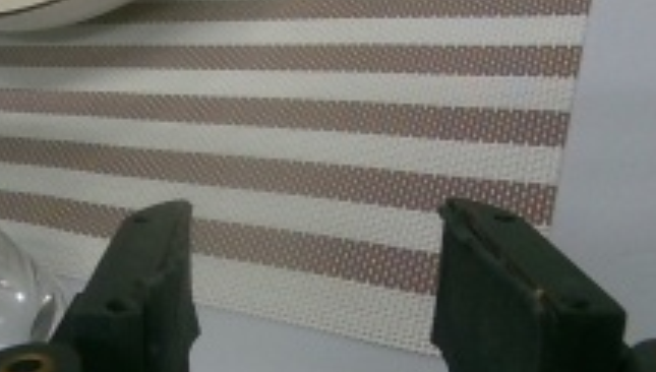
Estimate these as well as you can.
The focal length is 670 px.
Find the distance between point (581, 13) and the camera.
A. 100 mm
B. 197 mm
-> B
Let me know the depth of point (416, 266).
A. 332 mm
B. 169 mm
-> B
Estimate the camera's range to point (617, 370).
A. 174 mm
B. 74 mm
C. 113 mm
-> B
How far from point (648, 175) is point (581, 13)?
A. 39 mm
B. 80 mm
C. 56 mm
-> C
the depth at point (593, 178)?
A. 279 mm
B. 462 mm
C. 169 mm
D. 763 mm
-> C
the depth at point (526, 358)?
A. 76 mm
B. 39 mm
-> A
